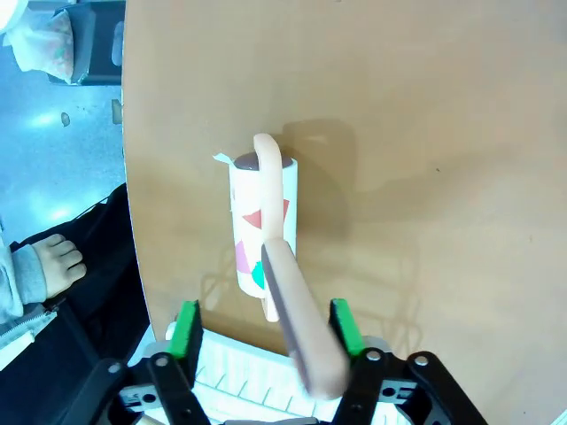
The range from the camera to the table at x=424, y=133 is 20 cm.
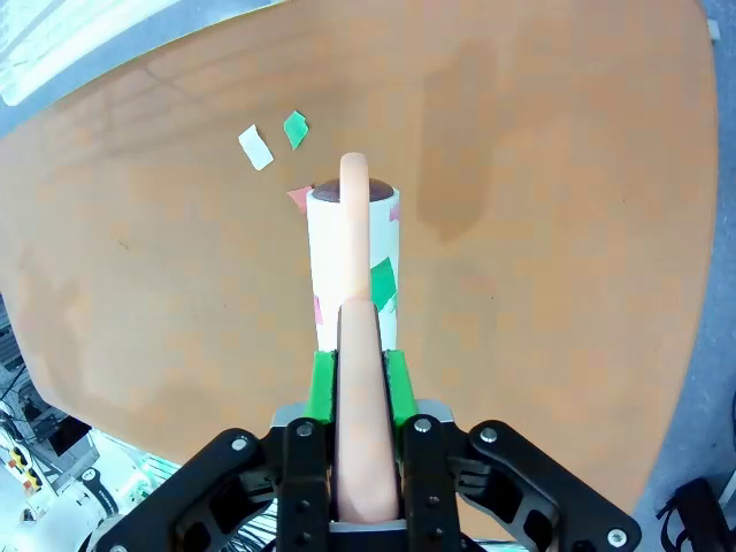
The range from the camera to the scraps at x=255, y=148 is 36 cm.
